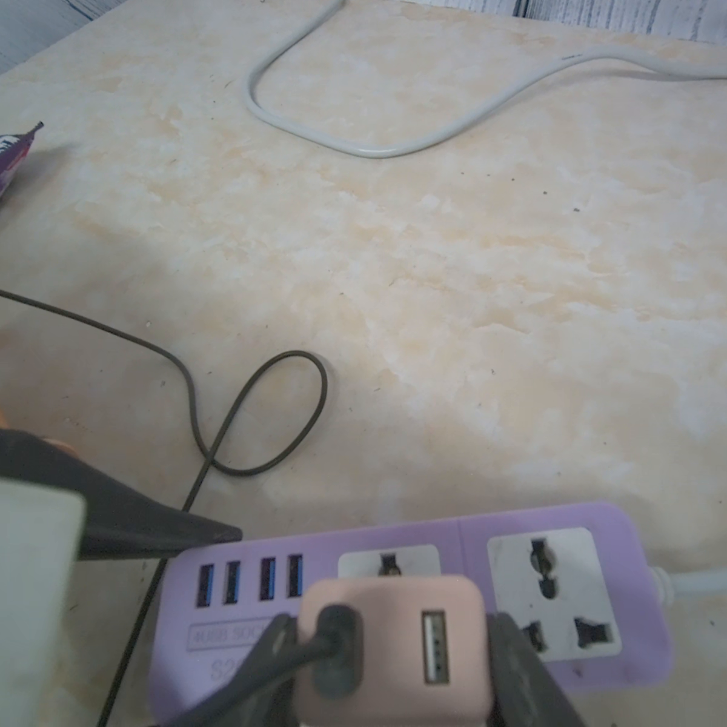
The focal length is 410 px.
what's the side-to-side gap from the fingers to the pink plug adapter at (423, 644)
right by 0.2 inches
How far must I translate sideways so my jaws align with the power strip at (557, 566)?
right by 1.9 inches
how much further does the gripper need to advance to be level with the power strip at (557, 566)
about 0.9 inches
